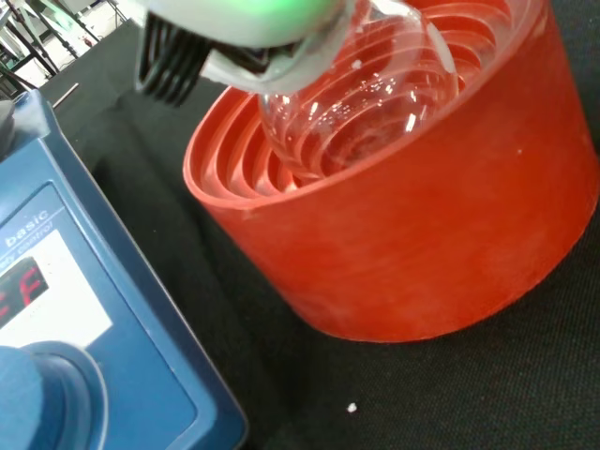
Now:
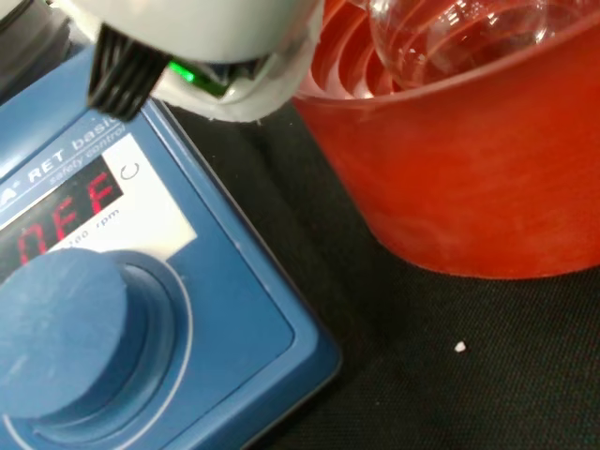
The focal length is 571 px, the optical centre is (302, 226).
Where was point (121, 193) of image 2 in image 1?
[47, 287]
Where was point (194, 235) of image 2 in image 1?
[110, 324]
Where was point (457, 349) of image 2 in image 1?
[350, 409]
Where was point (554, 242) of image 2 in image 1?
[423, 310]
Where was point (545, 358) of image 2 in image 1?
[419, 415]
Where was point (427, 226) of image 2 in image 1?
[320, 300]
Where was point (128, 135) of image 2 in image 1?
[55, 231]
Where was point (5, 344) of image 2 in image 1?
out of view
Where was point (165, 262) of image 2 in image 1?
[84, 350]
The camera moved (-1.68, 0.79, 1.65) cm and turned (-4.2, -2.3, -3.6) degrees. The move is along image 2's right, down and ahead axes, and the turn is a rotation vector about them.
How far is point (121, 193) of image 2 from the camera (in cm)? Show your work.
In image 1: (47, 287)
Lens distortion: small
Without the rotation = (47, 287) rotated by (4.2, 2.3, 3.6) degrees = (73, 229)
Parallax in x = 73 − 121 = -48 px
Pixels from centre = 73 − 302 = -229 px
Depth = (focal length × move right − pixels from centre × move ahead) / parallax = (571 × (-1.68) − (-229) × 1.65) / (-48) = (-959.28 − (-377.85)) / (-48) = -581.43 / (-48) = 12.1 cm
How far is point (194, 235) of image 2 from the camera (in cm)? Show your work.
In image 1: (110, 324)
Lens distortion: small
Without the rotation = (110, 324) rotated by (4.2, 2.3, 3.6) degrees = (132, 269)
Parallax in x = 132 − 194 = -62 px
Pixels from centre = 132 − 302 = -170 px
Depth = (focal length × move right − pixels from centre × move ahead) / parallax = (571 × (-1.68) − (-170) × 1.65) / (-62) = (-959.28 − (-280.5)) / (-62) = -678.78 / (-62) = 10.9 cm
